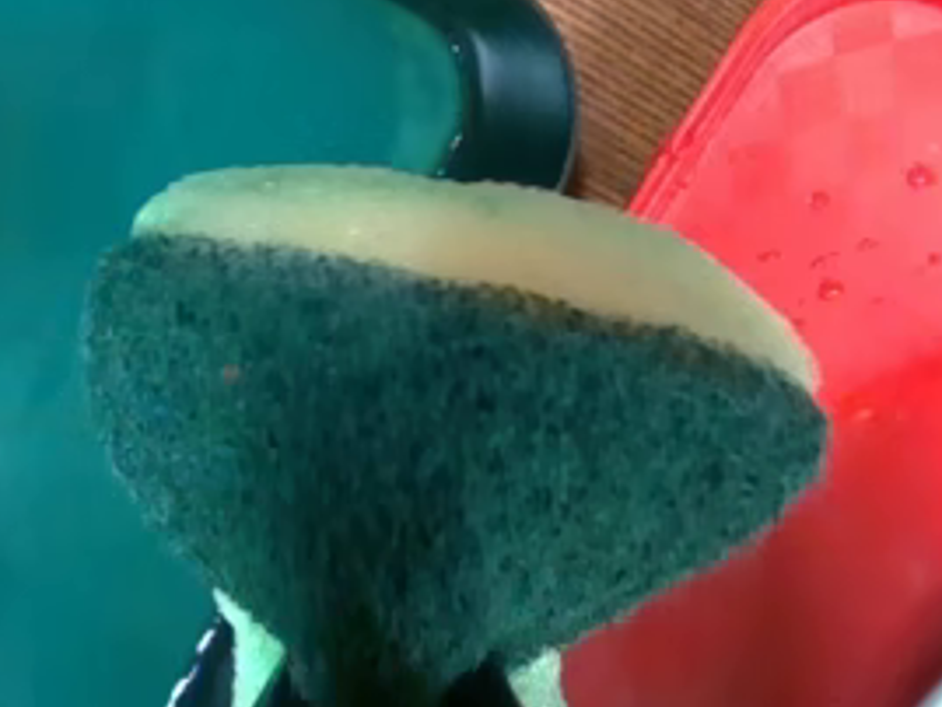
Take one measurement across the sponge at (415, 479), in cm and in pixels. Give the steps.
True size ≈ 4.6 cm
Endpoints: (137, 226), (583, 632)
Size in pixels = √((583 - 137)² + (632 - 226)²) = 603 px
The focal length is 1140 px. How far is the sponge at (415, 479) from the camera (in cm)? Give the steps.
Distance from the camera = focal length · true size / size in pixels = 1140 · 4.6 / 603 = 8.7 cm
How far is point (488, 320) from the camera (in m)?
0.081
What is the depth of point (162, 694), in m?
0.234
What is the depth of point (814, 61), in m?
0.221
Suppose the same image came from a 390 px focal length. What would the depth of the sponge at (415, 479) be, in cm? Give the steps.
Distance from the camera = focal length · true size / size in pixels = 390 · 4.6 / 603 = 3.0 cm
